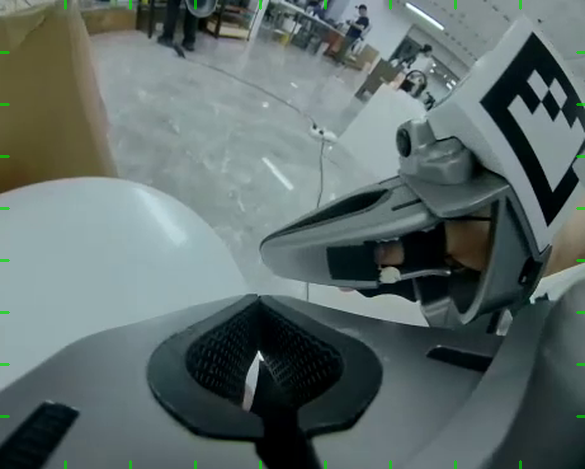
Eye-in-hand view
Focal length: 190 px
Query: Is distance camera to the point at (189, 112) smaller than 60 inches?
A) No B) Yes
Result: B)
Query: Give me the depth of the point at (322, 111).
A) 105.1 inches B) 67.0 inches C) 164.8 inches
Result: B)
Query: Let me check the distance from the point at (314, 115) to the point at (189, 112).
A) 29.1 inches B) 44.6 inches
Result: B)
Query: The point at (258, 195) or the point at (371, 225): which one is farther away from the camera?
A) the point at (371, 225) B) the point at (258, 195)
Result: B)
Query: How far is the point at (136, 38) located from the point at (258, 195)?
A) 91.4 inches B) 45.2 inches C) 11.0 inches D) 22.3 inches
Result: A)
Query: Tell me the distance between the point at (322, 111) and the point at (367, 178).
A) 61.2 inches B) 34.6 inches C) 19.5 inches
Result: B)
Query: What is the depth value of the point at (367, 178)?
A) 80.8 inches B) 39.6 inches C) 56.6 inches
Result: C)
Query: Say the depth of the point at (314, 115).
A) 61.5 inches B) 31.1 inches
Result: A)
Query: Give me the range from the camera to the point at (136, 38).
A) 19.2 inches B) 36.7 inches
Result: B)
